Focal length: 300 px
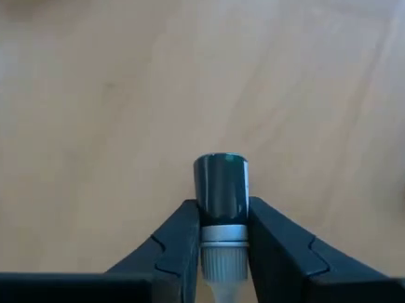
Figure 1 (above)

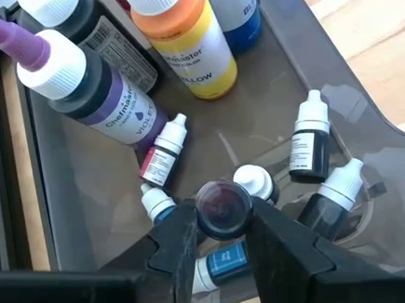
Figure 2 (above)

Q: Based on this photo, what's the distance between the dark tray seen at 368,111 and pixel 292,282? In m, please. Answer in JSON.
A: {"answer_m": 0.139}
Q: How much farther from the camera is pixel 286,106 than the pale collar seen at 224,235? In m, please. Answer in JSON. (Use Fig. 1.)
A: {"answer_m": 0.035}
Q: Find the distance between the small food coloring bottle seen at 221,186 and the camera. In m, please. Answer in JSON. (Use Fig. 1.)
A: {"answer_m": 0.096}
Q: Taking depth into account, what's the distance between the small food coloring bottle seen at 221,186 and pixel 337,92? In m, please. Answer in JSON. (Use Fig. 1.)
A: {"answer_m": 0.067}
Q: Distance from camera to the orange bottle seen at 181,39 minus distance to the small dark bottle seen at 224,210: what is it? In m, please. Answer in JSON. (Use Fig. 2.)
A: {"answer_m": 0.045}
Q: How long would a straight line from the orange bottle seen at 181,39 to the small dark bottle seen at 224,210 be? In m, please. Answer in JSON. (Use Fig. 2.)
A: {"answer_m": 0.086}
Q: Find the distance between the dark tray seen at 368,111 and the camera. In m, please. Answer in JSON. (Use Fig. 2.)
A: {"answer_m": 0.173}
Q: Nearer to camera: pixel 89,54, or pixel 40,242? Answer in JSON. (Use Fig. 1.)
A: {"answer": "pixel 40,242"}
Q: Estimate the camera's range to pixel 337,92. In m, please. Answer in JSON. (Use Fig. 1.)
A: {"answer_m": 0.125}
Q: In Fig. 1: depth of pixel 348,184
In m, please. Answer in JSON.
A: {"answer_m": 0.114}
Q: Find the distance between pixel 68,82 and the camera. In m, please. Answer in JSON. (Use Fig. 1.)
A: {"answer_m": 0.141}
